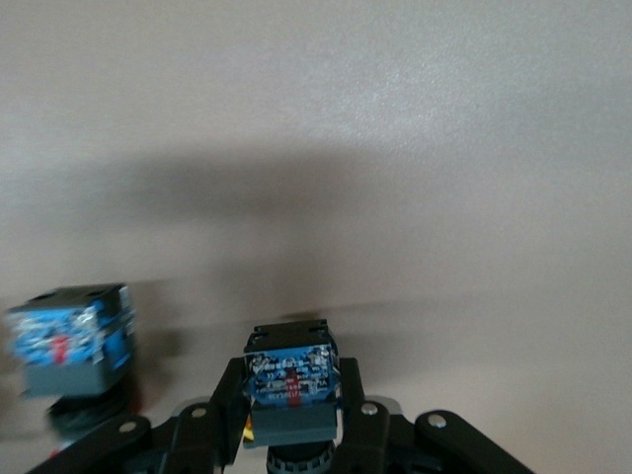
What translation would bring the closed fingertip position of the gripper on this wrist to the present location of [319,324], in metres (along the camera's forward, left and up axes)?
(0.002, -0.011, 0.023)

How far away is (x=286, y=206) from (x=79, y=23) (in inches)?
4.31

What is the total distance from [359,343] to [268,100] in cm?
11.6

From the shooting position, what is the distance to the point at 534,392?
186 millimetres

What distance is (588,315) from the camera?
0.176m

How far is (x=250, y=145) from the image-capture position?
0.161 meters

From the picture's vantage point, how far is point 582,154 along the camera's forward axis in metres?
0.159

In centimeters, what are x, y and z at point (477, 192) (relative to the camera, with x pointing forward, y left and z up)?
(16.4, -6.8, 2.0)

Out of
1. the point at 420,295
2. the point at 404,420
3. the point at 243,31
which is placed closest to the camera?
the point at 404,420

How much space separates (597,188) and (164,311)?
0.660ft

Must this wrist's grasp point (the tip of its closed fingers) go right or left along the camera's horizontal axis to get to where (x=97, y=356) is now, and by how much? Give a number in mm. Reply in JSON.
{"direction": "left", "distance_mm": 81}

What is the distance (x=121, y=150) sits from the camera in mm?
162

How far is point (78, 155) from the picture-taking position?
0.162m

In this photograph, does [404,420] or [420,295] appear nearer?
[404,420]

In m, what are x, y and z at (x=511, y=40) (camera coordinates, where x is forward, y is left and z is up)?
(0.149, -0.076, 0.078)

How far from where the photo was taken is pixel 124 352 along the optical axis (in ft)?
0.579

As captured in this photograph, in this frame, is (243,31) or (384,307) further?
(384,307)

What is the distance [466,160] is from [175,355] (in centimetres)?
16.2

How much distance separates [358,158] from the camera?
0.161 metres

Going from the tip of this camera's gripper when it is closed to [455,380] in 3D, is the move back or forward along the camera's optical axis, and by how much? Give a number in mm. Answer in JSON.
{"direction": "forward", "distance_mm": 21}

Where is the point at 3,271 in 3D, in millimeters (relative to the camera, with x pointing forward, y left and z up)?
(175, 146, -15)

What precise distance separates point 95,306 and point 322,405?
0.102m

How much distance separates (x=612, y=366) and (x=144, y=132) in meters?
0.240

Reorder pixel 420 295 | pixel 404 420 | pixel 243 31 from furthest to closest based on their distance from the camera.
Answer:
pixel 420 295 → pixel 243 31 → pixel 404 420

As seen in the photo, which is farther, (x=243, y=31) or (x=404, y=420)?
(x=243, y=31)

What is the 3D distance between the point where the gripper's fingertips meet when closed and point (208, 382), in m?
0.051

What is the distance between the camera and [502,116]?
15.6 centimetres
